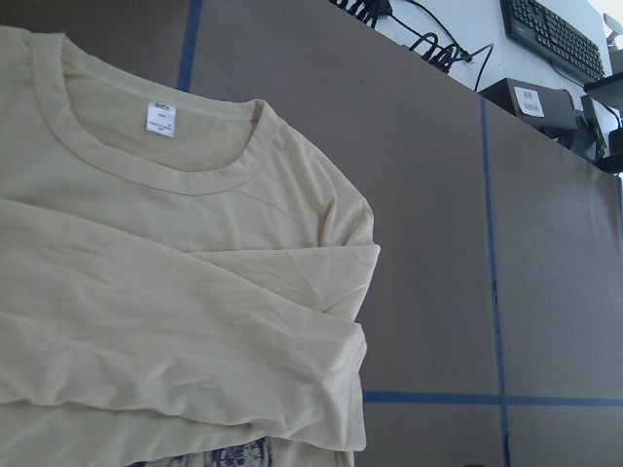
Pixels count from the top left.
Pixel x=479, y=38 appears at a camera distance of 87.8 cm.
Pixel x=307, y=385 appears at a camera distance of 33.3 cm.
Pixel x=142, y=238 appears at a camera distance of 31.2 cm.
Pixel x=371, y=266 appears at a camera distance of 40.4 cm.
